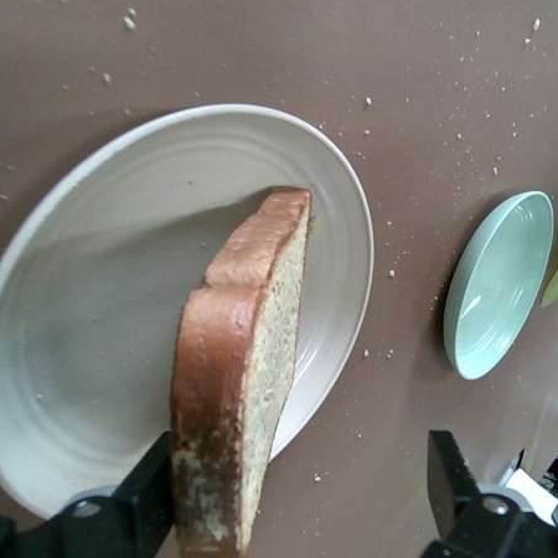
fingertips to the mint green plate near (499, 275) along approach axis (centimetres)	34.8
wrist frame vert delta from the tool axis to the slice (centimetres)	up by 5.3
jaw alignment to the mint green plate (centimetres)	right by 17.9, then up by 2.1
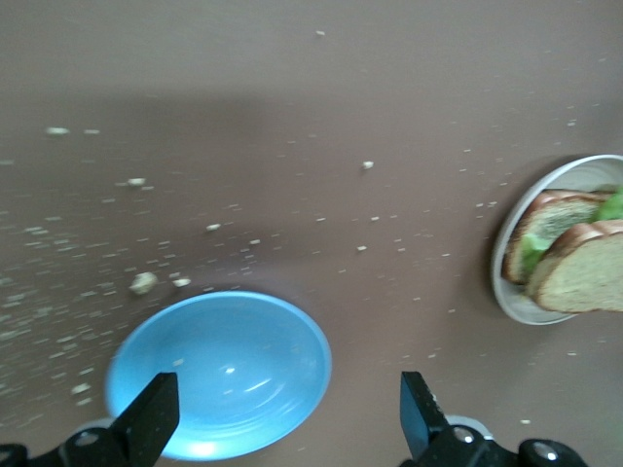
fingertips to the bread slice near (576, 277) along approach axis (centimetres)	20.0
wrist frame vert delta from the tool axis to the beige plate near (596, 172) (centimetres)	up by 10.9
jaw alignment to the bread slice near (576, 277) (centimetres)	right by 26.4, then up by 0.6
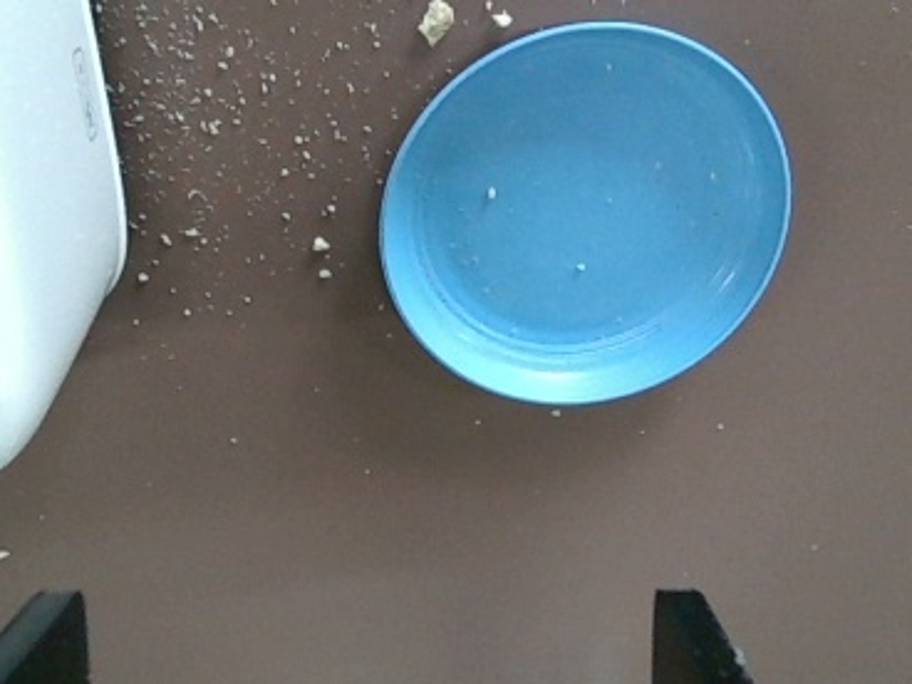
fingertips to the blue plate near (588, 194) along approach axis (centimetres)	31.1
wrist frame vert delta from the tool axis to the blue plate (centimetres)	up by 6.2
